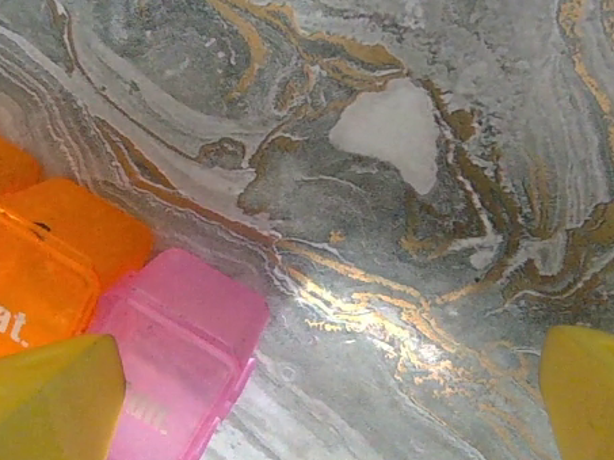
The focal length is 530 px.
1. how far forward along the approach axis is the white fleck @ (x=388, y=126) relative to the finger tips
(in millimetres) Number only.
21
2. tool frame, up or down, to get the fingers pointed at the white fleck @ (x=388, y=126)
up
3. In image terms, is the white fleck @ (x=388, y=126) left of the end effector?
no
